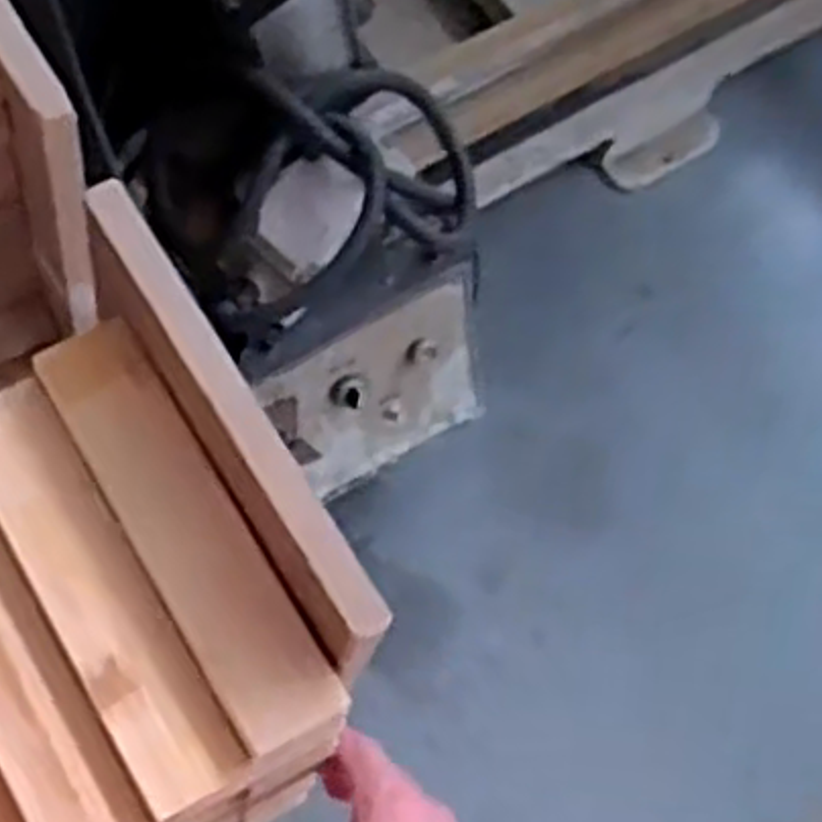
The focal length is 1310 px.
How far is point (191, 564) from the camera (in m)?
0.50
